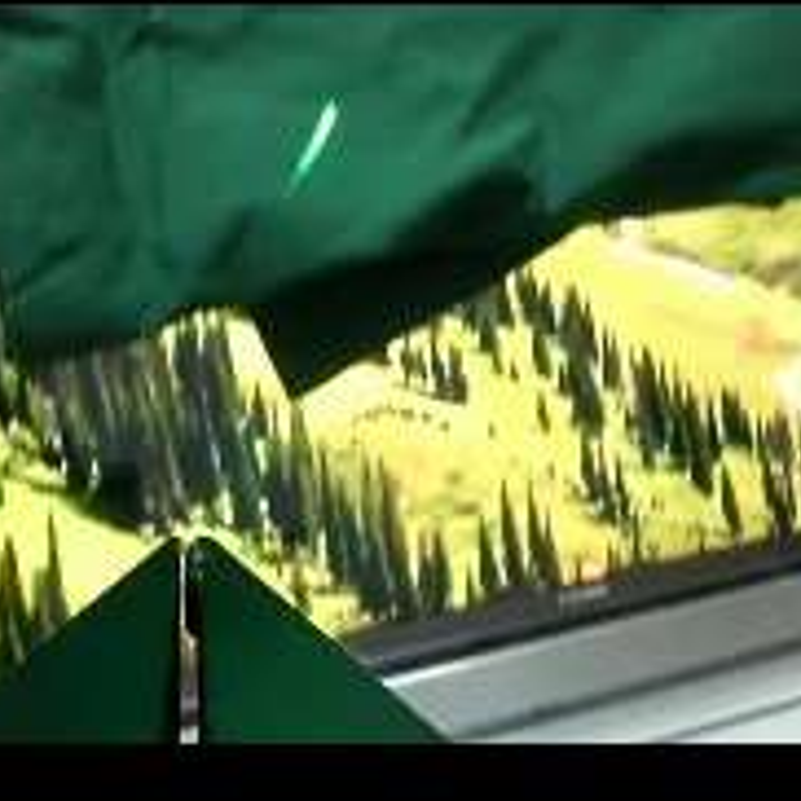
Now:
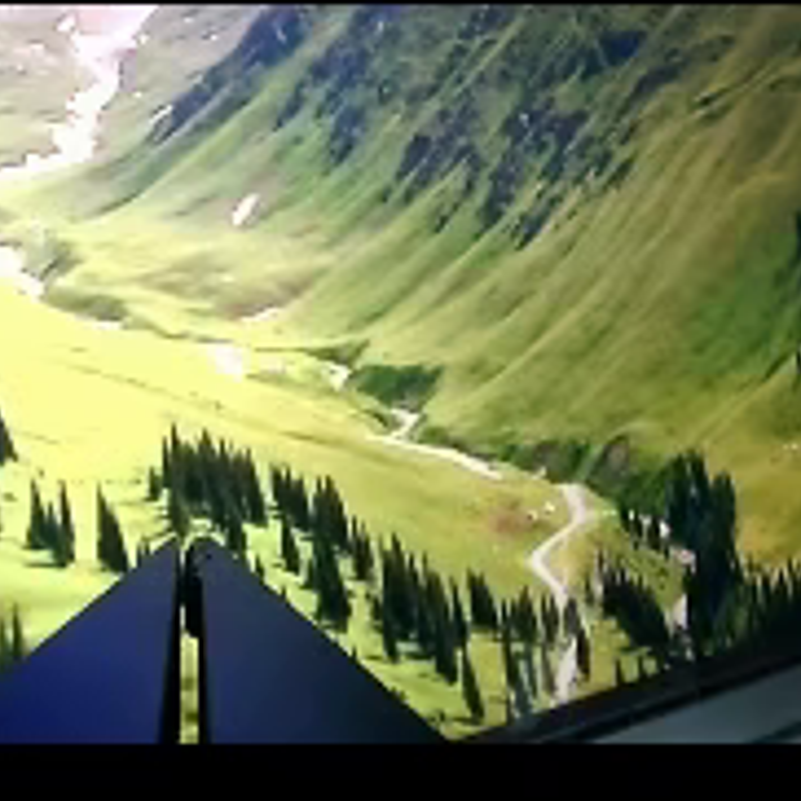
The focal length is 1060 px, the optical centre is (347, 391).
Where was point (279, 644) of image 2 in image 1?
on the gripper
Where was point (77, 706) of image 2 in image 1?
on the gripper
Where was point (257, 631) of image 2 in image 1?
on the gripper
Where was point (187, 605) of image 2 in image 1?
on the gripper
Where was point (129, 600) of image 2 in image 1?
on the gripper
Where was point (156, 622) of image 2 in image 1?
on the gripper
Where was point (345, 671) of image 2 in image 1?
on the gripper
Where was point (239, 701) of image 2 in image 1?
on the gripper
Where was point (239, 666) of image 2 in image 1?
on the gripper
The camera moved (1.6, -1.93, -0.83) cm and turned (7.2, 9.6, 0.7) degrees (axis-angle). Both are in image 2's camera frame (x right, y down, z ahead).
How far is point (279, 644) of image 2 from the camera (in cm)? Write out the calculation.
Same point in image 1: it moves with the camera, so can't triangulate
Depth by eye ~ 12.2 cm
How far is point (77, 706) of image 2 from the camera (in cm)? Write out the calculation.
Same point in image 1: it moves with the camera, so can't triangulate
Depth by eye ~ 10.5 cm
